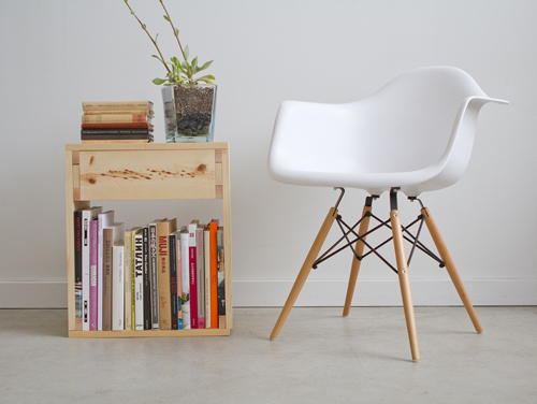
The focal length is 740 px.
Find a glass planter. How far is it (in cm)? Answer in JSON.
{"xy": [189, 113], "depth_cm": 195.0}
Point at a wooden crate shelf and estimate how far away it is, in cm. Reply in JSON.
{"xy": [147, 184], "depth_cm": 191.7}
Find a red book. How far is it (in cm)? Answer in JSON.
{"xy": [192, 274], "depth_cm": 193.9}
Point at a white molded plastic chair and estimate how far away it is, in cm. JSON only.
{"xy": [382, 159], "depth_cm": 208.3}
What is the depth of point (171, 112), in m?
1.97
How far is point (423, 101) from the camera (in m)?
2.04
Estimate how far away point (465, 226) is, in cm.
231.6
